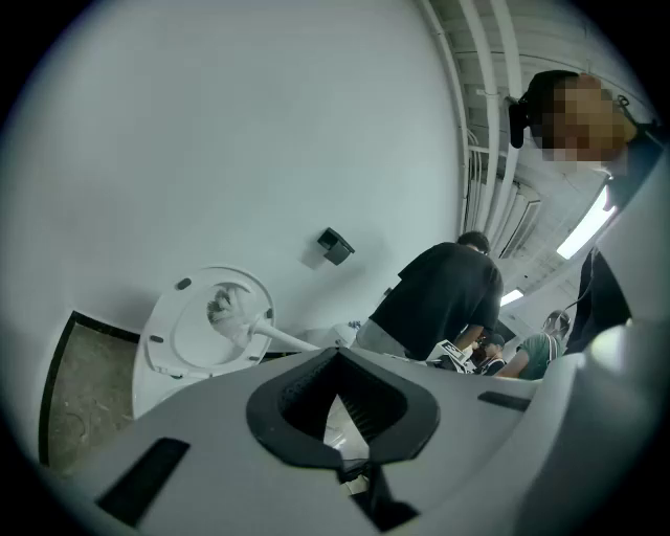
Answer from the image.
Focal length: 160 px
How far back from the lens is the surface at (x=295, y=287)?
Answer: 0.924m.
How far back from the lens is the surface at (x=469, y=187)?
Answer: 1.411m.
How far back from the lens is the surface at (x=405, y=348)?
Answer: 0.537m.
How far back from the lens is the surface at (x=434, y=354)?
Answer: 0.269m.
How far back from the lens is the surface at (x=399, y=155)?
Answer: 0.826m.
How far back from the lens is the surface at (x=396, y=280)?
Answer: 1.467m.
